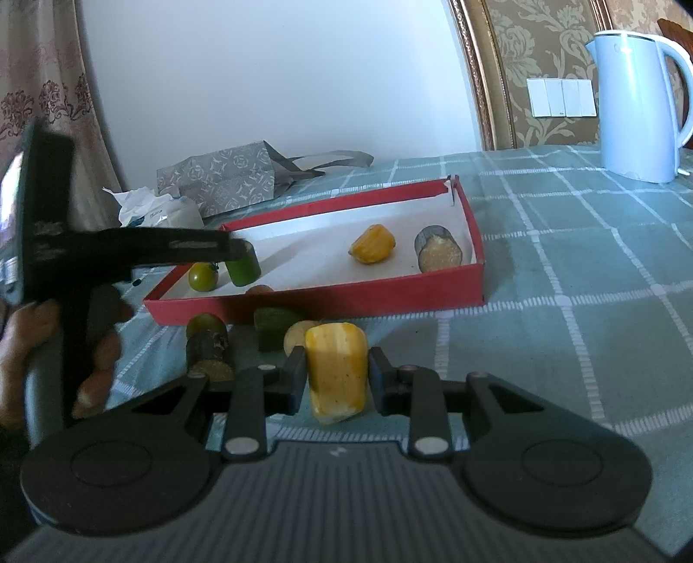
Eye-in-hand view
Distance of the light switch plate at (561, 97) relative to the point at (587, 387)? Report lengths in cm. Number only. 69.4
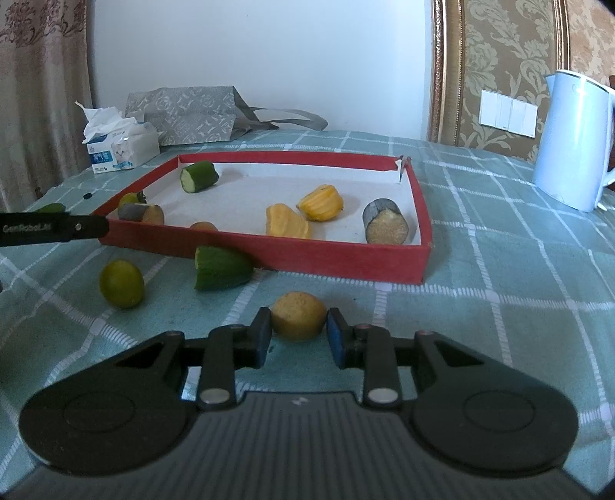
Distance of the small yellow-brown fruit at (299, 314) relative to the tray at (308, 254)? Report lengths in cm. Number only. 6.9
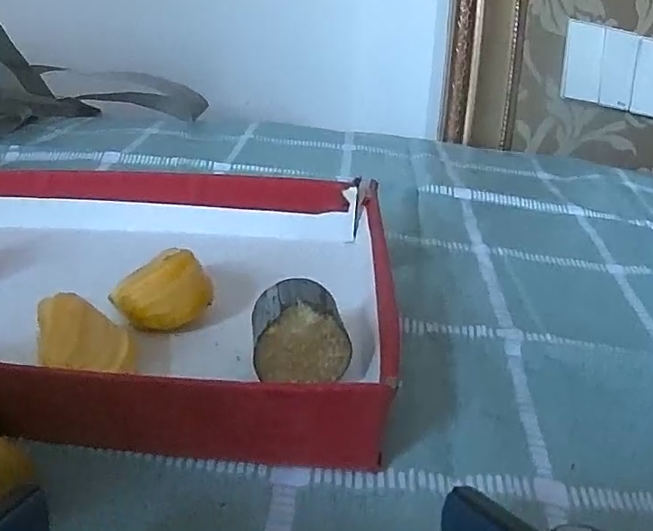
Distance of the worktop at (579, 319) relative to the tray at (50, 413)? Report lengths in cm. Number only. 25.6
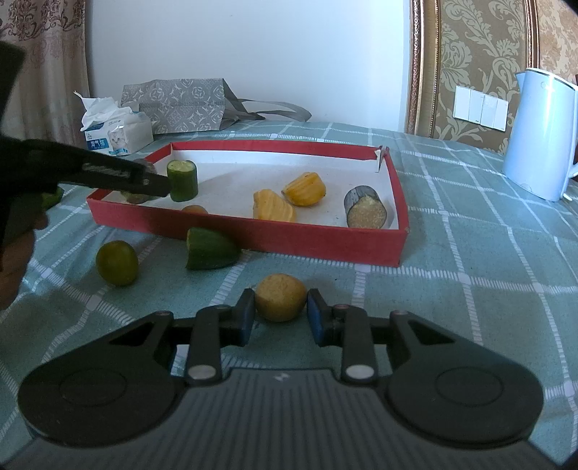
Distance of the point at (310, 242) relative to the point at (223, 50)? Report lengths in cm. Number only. 79.7
